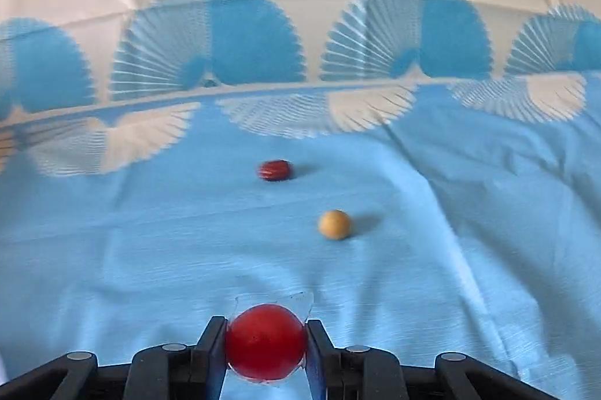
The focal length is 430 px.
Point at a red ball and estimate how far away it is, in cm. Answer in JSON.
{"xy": [266, 343], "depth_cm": 12.3}
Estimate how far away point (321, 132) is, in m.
0.50
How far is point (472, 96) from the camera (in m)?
0.53
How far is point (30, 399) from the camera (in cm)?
7.4
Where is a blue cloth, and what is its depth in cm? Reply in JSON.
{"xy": [502, 274], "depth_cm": 30.1}
